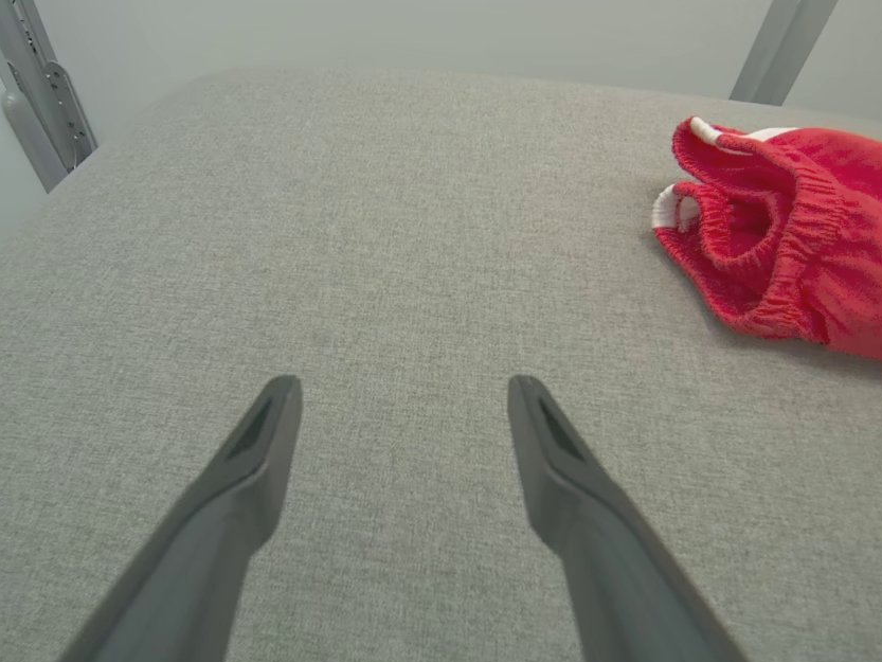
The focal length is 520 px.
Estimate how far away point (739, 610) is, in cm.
16.4
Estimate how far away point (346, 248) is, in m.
0.260
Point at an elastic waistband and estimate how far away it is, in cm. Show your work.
Location: (780, 243)
Edge pixels: (725, 321), (775, 144)
Size in the image = √((775 - 725)² + (321 - 144)²) = 184 px
Real size ≈ 7.4 cm
Distance from the camera = focal length × real size / size in the image = 520 × 7.4 / 184 = 20.9 cm
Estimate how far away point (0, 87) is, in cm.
65.5
